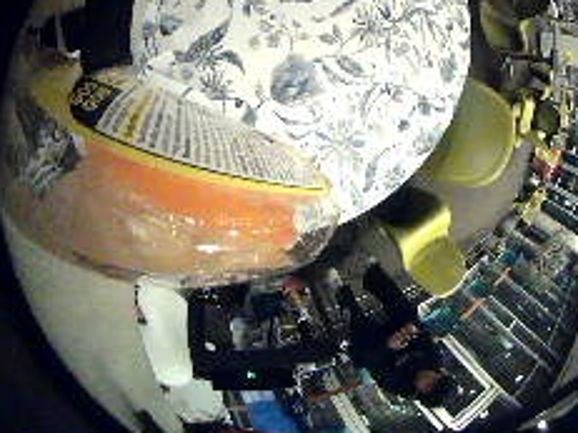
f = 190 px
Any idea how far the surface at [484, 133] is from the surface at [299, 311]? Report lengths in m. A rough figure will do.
1.6 metres

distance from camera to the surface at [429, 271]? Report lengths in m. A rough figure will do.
1.3 metres

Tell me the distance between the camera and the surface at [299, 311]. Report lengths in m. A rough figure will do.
1.5 metres

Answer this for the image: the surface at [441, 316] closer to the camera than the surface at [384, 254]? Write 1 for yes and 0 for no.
0

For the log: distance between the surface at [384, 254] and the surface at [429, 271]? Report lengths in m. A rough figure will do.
0.7 metres

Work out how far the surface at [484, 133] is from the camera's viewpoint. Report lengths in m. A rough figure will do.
0.4 metres

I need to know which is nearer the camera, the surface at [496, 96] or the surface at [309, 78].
the surface at [309, 78]

